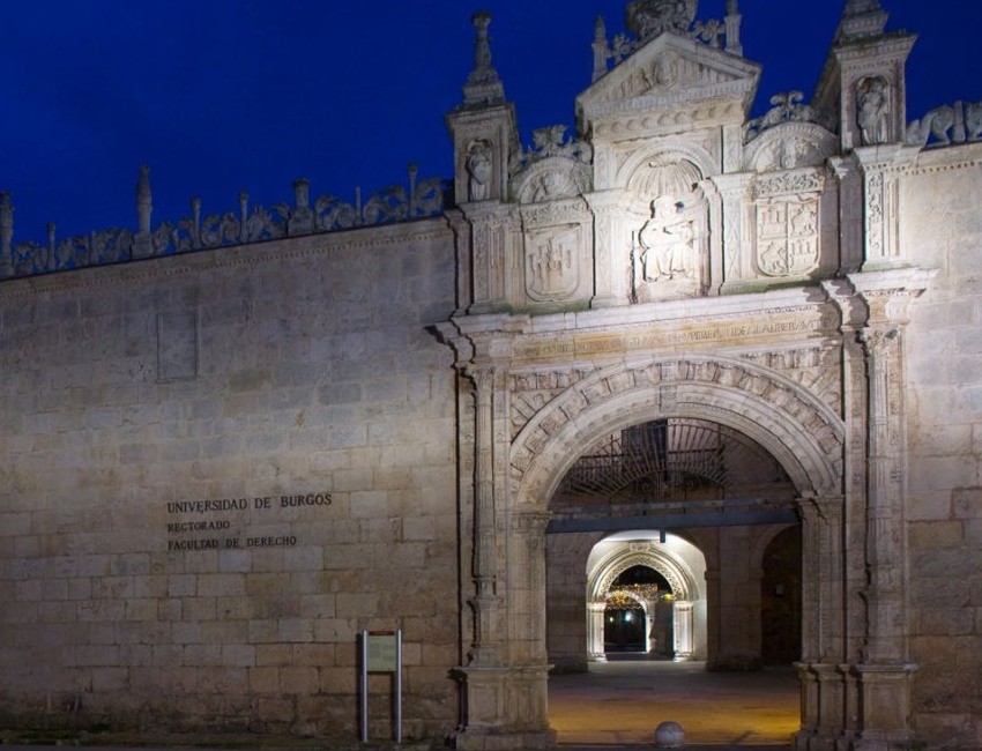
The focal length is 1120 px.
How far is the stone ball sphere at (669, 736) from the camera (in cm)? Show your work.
Edges: (654, 734), (685, 734)
Physical size: about 27.2 cm
Apparent size = 685 - 654 = 31 px
Depth = focal length * physical size / apparent size = 1120 * 27.2 / 31 = 982.7 cm
